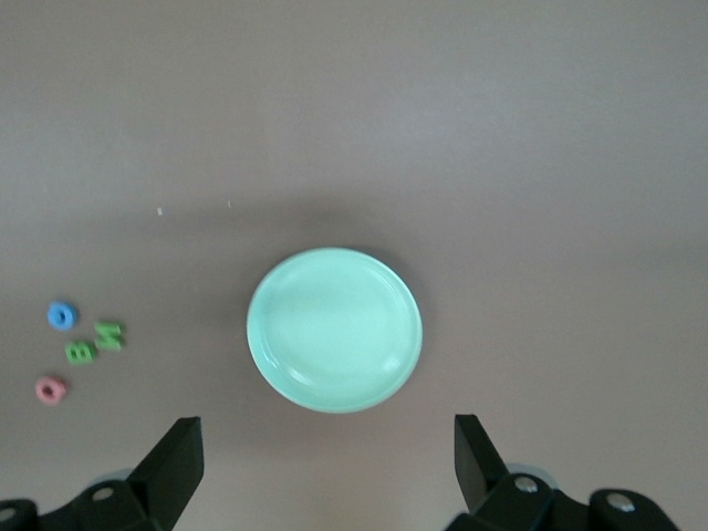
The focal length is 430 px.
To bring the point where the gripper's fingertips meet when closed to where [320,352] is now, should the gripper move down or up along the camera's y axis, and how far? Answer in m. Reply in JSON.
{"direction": "down", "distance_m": 0.043}

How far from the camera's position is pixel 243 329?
51.7cm

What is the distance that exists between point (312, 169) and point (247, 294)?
0.165m

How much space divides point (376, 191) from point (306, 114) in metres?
0.111

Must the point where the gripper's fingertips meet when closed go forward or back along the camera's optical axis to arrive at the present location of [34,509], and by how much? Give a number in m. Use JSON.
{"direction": "back", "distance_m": 0.061}

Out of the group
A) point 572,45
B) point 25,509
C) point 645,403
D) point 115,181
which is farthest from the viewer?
point 645,403

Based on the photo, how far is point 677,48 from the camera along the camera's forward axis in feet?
1.406

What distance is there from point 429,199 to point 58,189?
42.2 cm

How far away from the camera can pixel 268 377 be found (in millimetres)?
503

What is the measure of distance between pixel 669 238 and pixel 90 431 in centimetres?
74.9

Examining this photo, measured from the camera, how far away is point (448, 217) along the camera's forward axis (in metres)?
0.477

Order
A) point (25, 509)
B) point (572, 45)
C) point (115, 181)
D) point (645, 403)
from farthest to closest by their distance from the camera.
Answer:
point (645, 403)
point (115, 181)
point (572, 45)
point (25, 509)

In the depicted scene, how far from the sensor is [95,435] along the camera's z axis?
56.0 cm

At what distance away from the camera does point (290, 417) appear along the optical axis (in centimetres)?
54.3

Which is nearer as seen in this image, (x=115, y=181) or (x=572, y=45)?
(x=572, y=45)

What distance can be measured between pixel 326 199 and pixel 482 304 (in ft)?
0.712

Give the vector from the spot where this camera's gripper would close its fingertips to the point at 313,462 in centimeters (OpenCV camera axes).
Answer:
(-4.5, 19.6, 39.4)

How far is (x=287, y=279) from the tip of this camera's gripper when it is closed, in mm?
339

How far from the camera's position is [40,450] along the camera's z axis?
22.38 inches

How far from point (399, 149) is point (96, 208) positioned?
351 mm

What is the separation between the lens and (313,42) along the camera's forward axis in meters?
0.439

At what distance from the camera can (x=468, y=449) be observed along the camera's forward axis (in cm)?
12.8

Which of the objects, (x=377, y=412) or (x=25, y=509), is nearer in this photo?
(x=25, y=509)

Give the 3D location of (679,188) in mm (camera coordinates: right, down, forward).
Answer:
(351, -85, 460)

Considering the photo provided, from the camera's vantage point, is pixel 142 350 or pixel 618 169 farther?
pixel 142 350

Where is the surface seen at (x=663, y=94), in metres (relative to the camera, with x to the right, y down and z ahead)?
(0.318, -0.179, 0.439)

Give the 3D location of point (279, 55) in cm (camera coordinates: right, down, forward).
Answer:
(-8.0, -22.0, 44.4)
